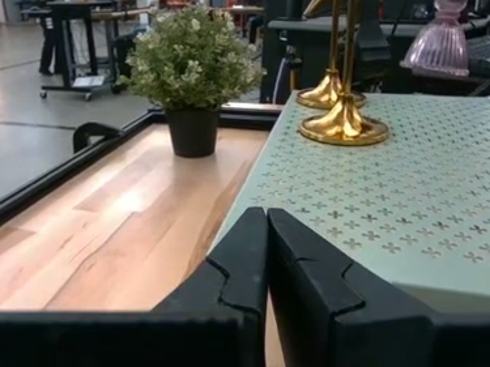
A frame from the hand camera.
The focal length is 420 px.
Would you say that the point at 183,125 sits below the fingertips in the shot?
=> No.
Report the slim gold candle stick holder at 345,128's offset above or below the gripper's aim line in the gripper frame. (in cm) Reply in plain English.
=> The TCP, moving up or down in the gripper frame to center on the slim gold candle stick holder at 345,128, needs to go 3.3cm down.
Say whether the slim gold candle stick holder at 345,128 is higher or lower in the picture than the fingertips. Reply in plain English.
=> The slim gold candle stick holder at 345,128 is higher in the picture.
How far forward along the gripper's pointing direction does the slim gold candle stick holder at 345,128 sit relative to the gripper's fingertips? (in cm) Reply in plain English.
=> Ignoring sideways offset, the slim gold candle stick holder at 345,128 is ahead of the fingertips along the tool axis by 19.5cm.
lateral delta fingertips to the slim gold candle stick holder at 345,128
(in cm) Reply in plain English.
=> Taken left-right from the claw, the slim gold candle stick holder at 345,128 is located 7.3cm to the right.
